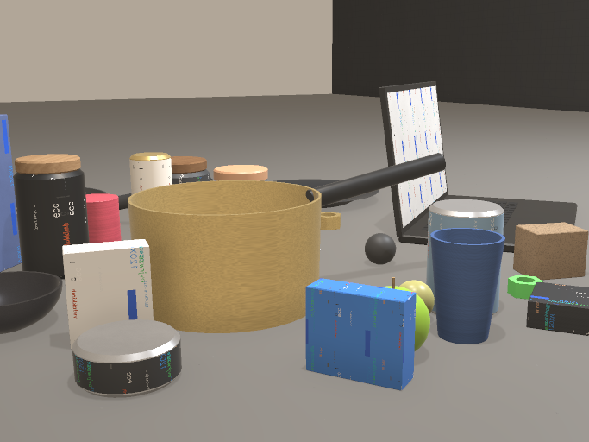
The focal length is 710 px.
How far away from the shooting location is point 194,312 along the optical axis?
67.5 centimetres

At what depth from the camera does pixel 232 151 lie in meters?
2.09

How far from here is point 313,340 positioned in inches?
22.93

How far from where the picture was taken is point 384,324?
54.8 cm

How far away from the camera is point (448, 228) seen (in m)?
0.69

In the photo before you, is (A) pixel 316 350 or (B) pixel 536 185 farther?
(B) pixel 536 185

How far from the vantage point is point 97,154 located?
6.716 feet

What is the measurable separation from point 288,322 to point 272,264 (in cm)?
6.5

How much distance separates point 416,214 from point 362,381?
1.809ft

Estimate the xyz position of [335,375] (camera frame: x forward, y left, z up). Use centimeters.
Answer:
(57.8, -3.4, -12.5)

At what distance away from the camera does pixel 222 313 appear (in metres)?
0.67

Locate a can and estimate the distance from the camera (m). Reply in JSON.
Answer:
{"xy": [127, 358], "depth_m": 0.540}

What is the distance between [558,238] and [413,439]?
430 millimetres

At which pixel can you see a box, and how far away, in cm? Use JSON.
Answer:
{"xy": [107, 284], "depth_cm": 64.1}

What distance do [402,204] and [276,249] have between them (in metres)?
0.39

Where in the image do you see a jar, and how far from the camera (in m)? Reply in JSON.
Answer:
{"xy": [49, 210], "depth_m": 0.827}

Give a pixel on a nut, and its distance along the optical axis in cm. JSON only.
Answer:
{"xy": [522, 286], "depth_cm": 76.3}

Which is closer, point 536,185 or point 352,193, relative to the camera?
point 352,193

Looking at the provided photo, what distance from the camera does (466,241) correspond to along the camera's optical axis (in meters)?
0.68

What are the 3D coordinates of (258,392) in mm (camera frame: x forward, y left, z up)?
(554, 28, -133)
